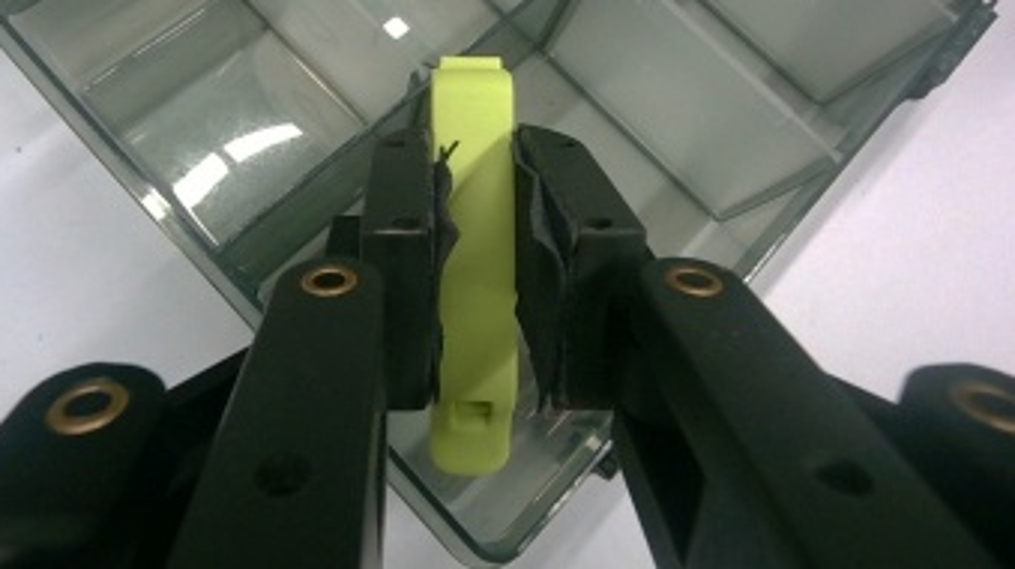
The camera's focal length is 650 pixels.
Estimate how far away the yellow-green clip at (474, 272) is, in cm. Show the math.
Real size ≈ 6.3 cm
Edges: (474, 58), (474, 474)
Size in the image = 474 − 58 = 416 px
Depth = focal length × real size ÷ size in the image = 650 × 6.3 ÷ 416 = 9.8 cm
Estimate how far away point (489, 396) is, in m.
0.093
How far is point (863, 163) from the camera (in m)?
0.175
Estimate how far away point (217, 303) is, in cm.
14.0
